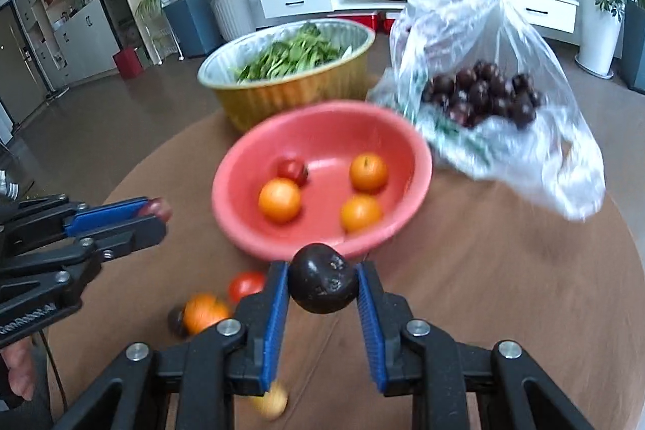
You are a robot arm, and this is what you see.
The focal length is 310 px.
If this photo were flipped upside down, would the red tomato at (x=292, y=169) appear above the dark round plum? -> no
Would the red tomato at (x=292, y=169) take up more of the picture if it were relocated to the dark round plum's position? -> yes
